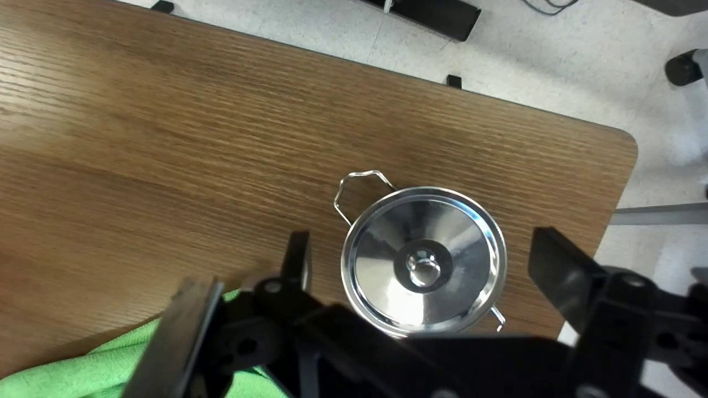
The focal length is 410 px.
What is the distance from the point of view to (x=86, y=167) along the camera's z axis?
0.932 ft

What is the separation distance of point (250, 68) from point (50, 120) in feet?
0.471

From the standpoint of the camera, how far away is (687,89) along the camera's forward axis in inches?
36.97

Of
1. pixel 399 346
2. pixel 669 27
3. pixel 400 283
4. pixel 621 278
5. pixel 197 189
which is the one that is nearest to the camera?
pixel 399 346

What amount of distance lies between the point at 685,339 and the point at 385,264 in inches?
6.25

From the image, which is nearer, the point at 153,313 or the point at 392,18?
the point at 153,313

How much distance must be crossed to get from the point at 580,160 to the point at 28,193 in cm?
38.3

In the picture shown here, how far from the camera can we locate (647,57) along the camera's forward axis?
922mm

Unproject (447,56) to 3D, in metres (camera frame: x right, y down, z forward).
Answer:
(0.212, -0.331, 0.928)

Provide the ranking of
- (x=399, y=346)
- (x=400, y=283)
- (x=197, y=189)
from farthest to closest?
1. (x=197, y=189)
2. (x=400, y=283)
3. (x=399, y=346)

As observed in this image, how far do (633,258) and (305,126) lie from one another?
114.2cm

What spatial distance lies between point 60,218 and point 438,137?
275 millimetres

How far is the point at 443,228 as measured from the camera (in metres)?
0.249

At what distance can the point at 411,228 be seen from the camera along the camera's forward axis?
0.250m

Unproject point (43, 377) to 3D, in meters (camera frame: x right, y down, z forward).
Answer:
(-0.230, 0.131, 0.301)

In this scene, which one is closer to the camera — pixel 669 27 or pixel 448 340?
pixel 448 340

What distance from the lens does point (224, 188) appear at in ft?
0.928

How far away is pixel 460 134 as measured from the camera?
26.6 centimetres

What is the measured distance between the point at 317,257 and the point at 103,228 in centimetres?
15.7

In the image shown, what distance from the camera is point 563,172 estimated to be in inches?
10.57

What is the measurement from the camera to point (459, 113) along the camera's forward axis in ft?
0.864

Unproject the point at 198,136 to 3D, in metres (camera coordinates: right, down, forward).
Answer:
(-0.105, -0.043, 0.275)

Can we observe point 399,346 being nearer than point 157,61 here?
Yes
